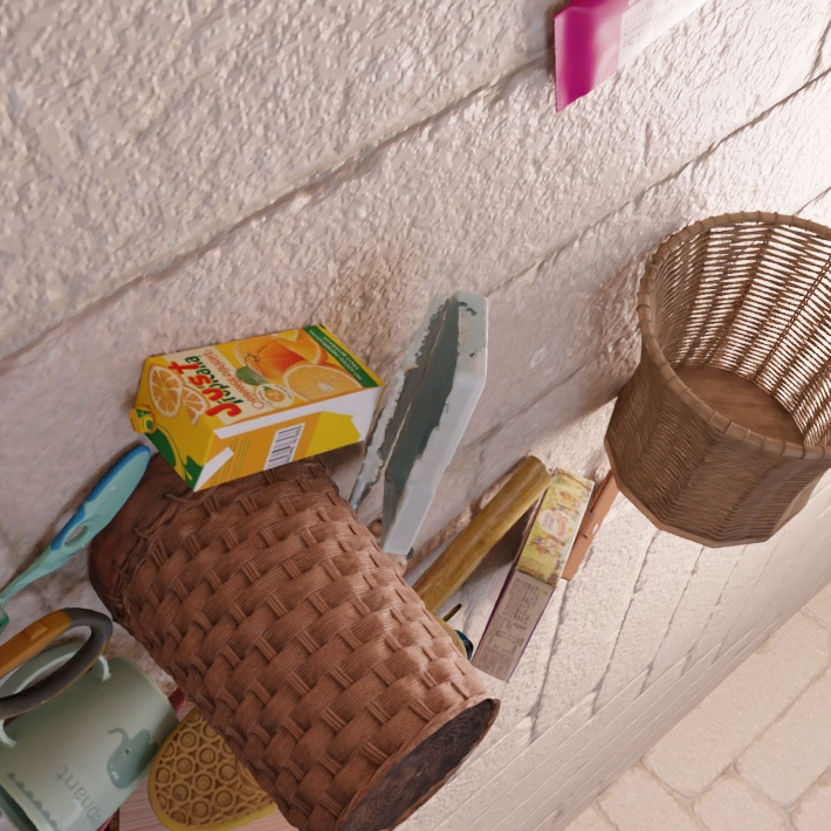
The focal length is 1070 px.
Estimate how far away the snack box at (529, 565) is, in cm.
98.6
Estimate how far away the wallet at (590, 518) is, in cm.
109.9
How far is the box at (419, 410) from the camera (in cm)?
64.3
